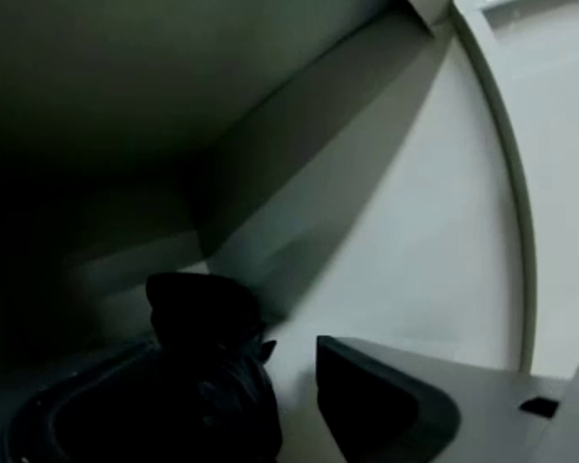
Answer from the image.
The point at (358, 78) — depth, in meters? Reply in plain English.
The camera sees the point at (358, 78) at a depth of 0.160 m.
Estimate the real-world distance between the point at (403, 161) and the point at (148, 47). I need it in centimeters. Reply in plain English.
The 3D distance between the point at (403, 161) and the point at (148, 47) comes to 16.3 cm.
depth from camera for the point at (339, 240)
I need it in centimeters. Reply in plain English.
The depth of the point at (339, 240) is 22.3 cm.
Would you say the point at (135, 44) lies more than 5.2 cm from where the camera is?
yes
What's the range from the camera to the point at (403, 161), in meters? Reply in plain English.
The point at (403, 161) is at a depth of 0.168 m.
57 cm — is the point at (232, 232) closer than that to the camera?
yes
